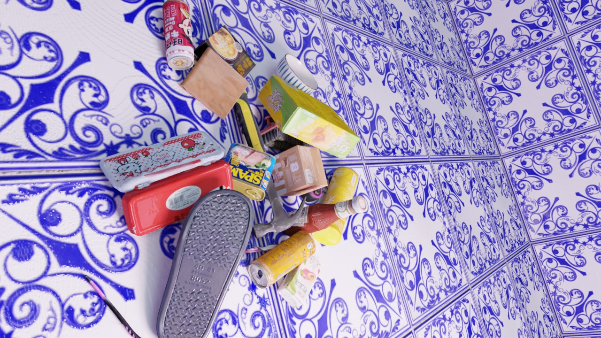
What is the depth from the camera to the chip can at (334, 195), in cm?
107.4
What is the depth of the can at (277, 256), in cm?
87.3
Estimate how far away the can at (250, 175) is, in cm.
85.6
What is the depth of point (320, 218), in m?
0.879
